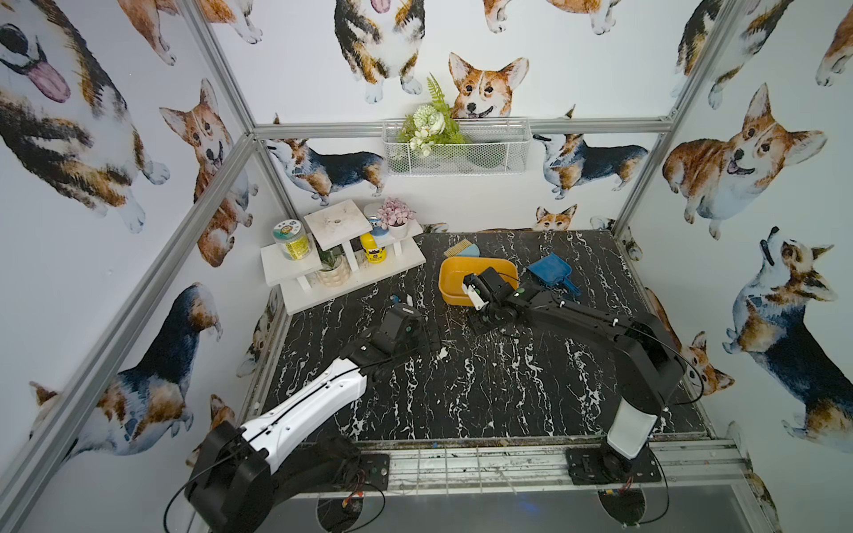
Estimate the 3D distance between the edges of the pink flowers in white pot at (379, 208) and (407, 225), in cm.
9.5
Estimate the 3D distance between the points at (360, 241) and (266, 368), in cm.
45.5
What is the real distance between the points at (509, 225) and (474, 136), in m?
0.42
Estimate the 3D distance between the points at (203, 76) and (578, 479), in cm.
126.6
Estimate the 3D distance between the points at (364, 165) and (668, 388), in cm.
95.8
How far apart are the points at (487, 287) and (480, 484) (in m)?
0.44
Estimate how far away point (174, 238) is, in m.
0.66
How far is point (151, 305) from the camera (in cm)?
57.9
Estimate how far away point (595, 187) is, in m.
1.14
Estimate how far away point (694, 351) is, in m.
0.92
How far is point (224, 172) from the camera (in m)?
0.81
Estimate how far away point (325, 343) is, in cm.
96.3
